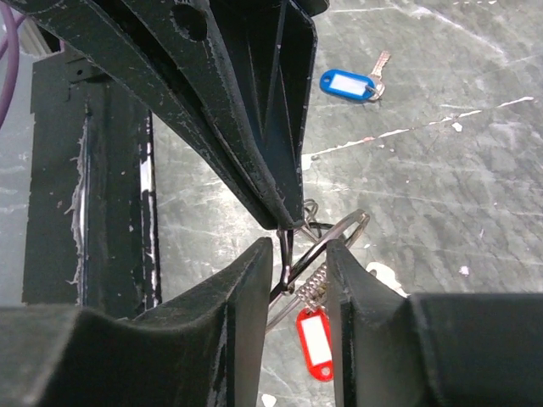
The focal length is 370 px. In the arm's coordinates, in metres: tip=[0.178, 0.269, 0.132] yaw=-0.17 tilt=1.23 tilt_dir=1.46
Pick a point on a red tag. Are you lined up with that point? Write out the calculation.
Red tag: pixel (313, 322)
Going straight down, the gripper lands at: (299, 247)
Error right in the image ≈ -0.015 m, ignoring height (the point only appears right of the landing spot because of the viewpoint)
Error up in the image ≈ -0.024 m
Image right, in the arm's axes = (cos(yaw), sin(yaw)) = (cos(-0.17), sin(-0.17)) = (0.986, -0.169)
Image up, in the arm's axes = (-sin(yaw), cos(yaw)) = (0.169, 0.986)
Move = error right · image right + error up · image up = -0.015 · (0.986, -0.169) + (-0.024) · (0.169, 0.986) = (-0.019, -0.021) m
New position = tip + move = (0.178, 0.269) + (-0.019, -0.021) = (0.159, 0.248) m
Distance to move = √((-0.019)² + (-0.021)²) = 0.028 m
Lined up (within 0.02 m)? 0.028 ≥ 0.02, so no
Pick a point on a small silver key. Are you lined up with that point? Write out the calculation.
Small silver key: pixel (375, 75)
Going straight down, the gripper lands at: (299, 247)
Error right in the image ≈ 0.039 m
Error up in the image ≈ 0.175 m
Image right, in the arm's axes = (cos(yaw), sin(yaw)) = (cos(-0.17), sin(-0.17)) = (0.986, -0.169)
Image up, in the arm's axes = (-sin(yaw), cos(yaw)) = (0.169, 0.986)
Move = error right · image right + error up · image up = 0.039 · (0.986, -0.169) + 0.175 · (0.169, 0.986) = (0.068, 0.166) m
New position = tip + move = (0.178, 0.269) + (0.068, 0.166) = (0.246, 0.435) m
Distance to move = √(0.068² + 0.166²) = 0.179 m
Lined up (within 0.02 m)? 0.179 ≥ 0.02, so no
